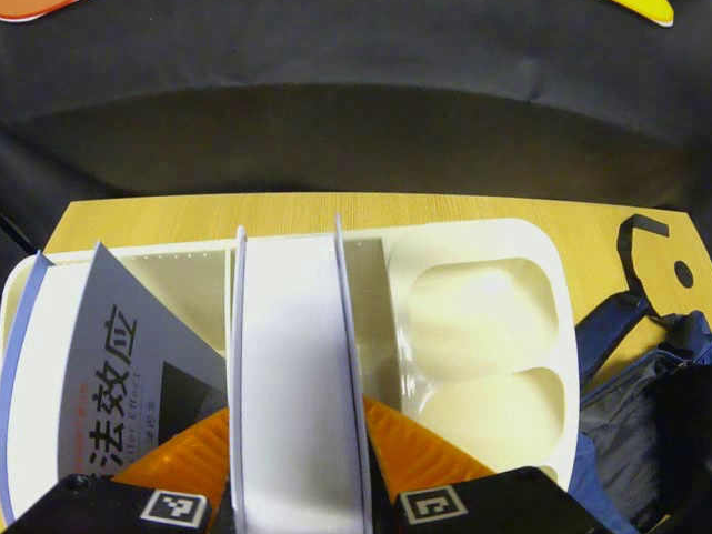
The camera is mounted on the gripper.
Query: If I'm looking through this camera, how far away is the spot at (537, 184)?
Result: Roughly 408 mm.
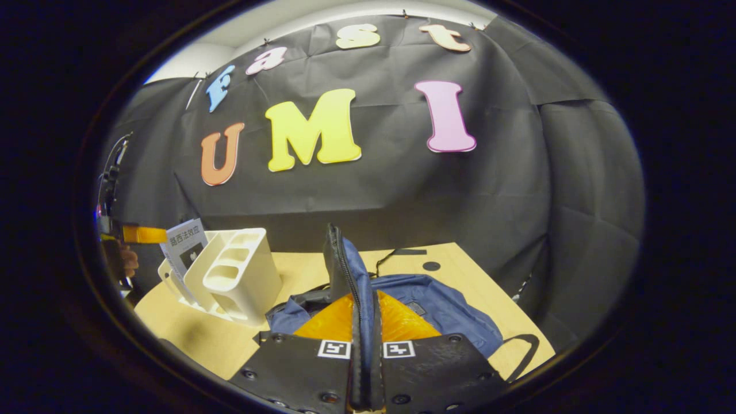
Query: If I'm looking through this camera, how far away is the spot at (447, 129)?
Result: Roughly 472 mm.
